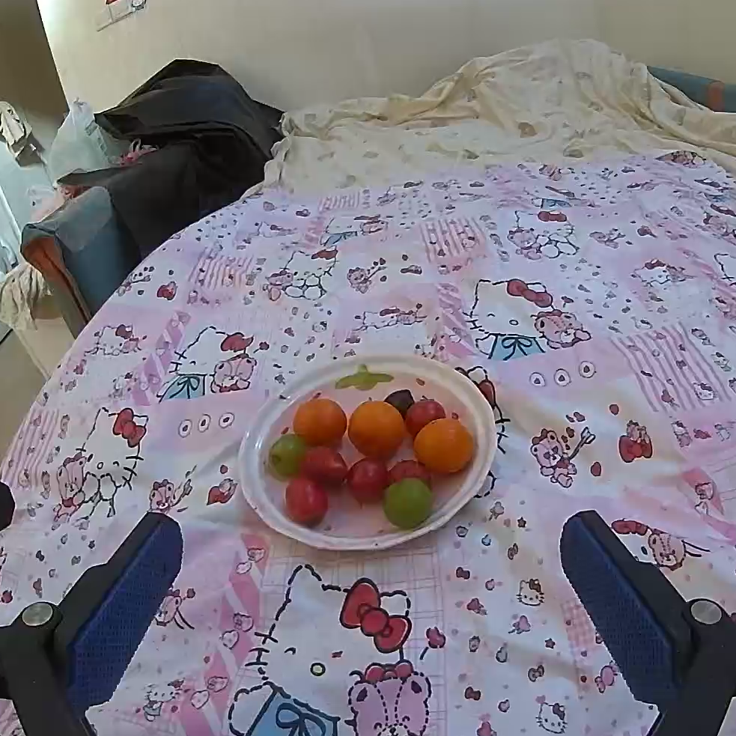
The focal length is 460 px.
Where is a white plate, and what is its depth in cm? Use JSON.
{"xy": [358, 526], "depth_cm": 31.2}
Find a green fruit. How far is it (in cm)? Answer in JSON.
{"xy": [408, 499], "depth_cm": 28.9}
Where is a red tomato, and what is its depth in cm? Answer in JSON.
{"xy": [304, 496], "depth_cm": 31.5}
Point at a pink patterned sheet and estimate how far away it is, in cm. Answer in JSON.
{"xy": [682, 364], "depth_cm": 32.9}
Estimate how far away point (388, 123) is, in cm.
130.3
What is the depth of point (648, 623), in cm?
6.5
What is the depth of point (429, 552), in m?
0.28
